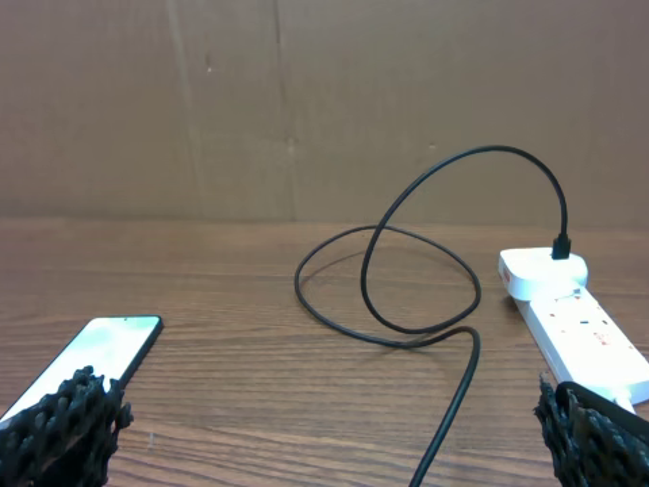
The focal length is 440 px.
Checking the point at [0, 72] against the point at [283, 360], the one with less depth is the point at [283, 360].
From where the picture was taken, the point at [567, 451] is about 8.7 cm away.
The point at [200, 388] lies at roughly 35.6 cm from the camera.
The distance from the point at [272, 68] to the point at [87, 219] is 39.9 cm.
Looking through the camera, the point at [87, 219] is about 71.9 cm away.
